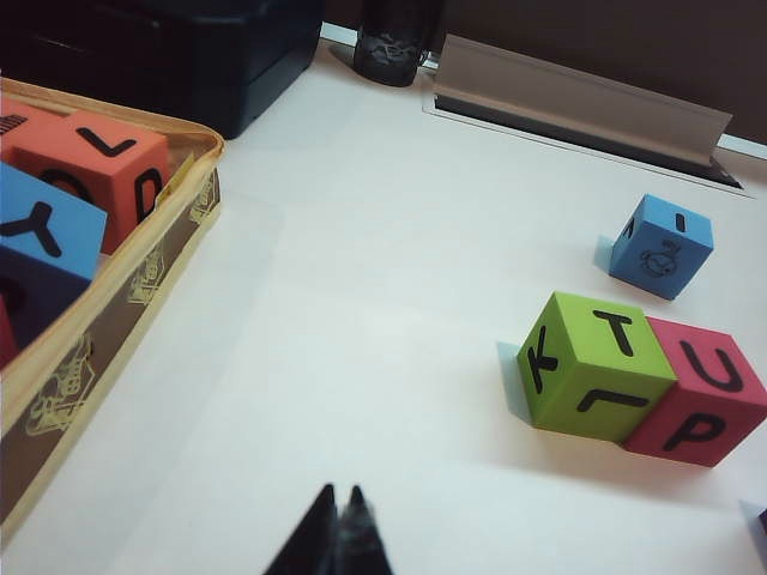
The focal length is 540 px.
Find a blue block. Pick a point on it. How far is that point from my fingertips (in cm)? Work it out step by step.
Where the fingertips would meet: at (340, 506), depth ≈ 9.5 cm
Blue block: at (664, 244), depth ≈ 38.2 cm
Forward = object depth - fingertip depth = 38.2 - 9.5 = 28.7 cm
Right of the fingertips ≈ 19.8 cm
Down from the fingertips ≈ -6.9 cm
Straight-line distance = √(forward² + right² + down²) = √(28.7² + 19.8² + (-6.9)²) = 35.5 cm
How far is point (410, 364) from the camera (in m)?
0.288
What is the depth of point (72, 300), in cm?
21.7
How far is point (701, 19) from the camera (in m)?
0.632
